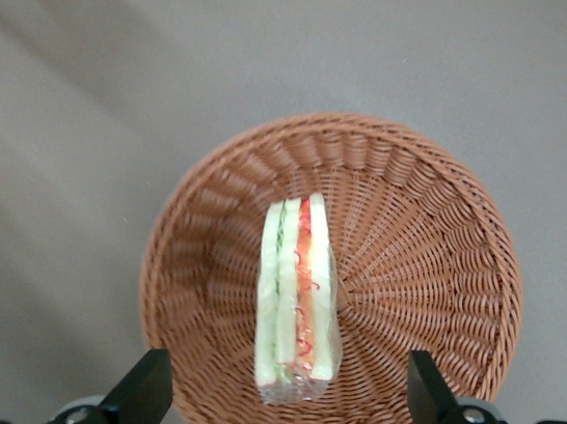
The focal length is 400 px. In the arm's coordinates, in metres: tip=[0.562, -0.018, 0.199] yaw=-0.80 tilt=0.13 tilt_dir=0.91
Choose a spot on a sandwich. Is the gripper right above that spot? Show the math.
Sandwich: pixel (294, 294)
Spot straight below the gripper: (305, 303)
Error right in the picture ≈ -0.008 m
Error up in the picture ≈ 0.003 m
Picture right, in the arm's axes = (cos(yaw), sin(yaw)) = (cos(-0.80), sin(-0.80)) = (0.697, -0.717)
Picture up, in the arm's axes = (-sin(yaw), cos(yaw)) = (0.717, 0.697)
Move = error right · picture right + error up · picture up = -0.008 · (0.697, -0.717) + 0.003 · (0.717, 0.697) = (-0.003, 0.008) m
Goal = tip + move = (0.562, -0.018) + (-0.003, 0.008) = (0.559, -0.010) m
Distance to move = √((-0.003)² + 0.008²) = 0.009 m
Lined up (within 0.02 m)? 0.009 < 0.02, so yes
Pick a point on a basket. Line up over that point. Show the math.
Basket: pixel (425, 252)
Spot straight below the gripper: (305, 303)
Error right in the picture ≈ 0.097 m
Error up in the picture ≈ 0.023 m
Picture right, in the arm's axes = (cos(yaw), sin(yaw)) = (cos(-0.80), sin(-0.80)) = (0.697, -0.717)
Picture up, in the arm's axes = (-sin(yaw), cos(yaw)) = (0.717, 0.697)
Move = error right · picture right + error up · picture up = 0.097 · (0.697, -0.717) + 0.023 · (0.717, 0.697) = (0.084, -0.054) m
Goal = tip + move = (0.562, -0.018) + (0.084, -0.054) = (0.646, -0.072) m
Distance to move = √(0.084² + (-0.054)²) = 0.100 m
Lined up already (within 0.02 m)? 0.100 ≥ 0.02, so no
